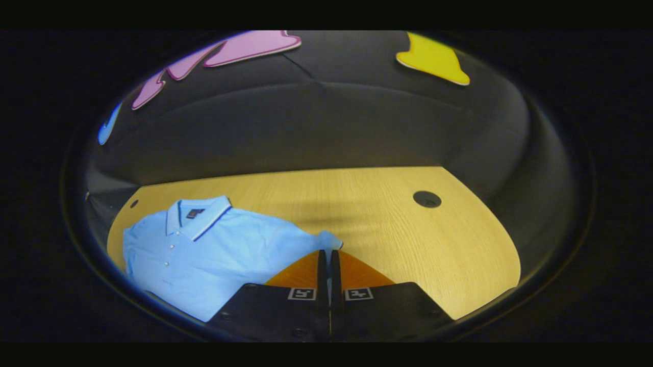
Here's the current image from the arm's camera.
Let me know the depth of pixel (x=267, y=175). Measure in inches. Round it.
Approx. 13 inches.
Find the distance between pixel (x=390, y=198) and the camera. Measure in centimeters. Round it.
Approx. 25 centimeters.
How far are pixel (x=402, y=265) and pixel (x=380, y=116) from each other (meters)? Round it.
Approx. 0.27 meters.
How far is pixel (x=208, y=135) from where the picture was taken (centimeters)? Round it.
Approx. 22 centimeters.
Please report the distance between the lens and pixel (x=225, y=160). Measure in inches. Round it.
Approx. 12 inches.
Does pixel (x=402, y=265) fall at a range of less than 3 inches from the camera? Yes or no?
No.
